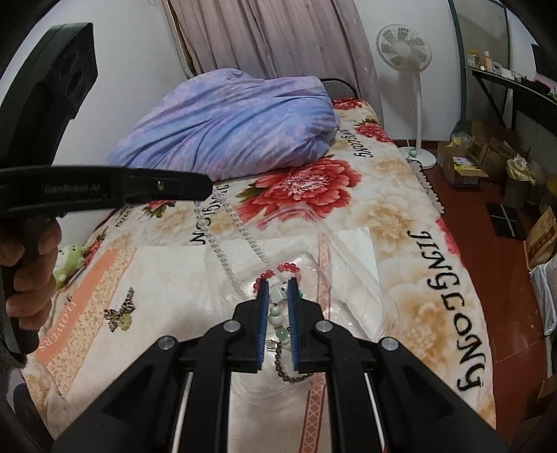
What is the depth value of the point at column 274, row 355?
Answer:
Roughly 22.1 cm from the viewpoint.
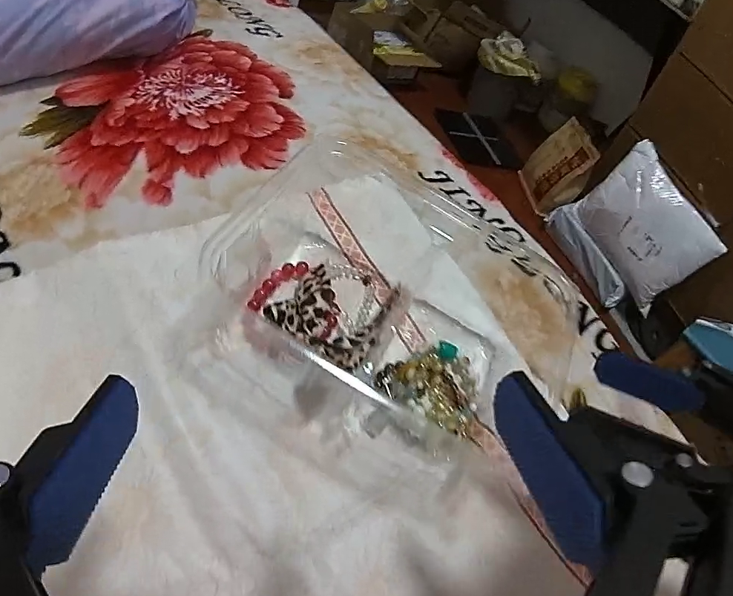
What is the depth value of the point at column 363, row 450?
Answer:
Roughly 27.1 cm from the viewpoint.
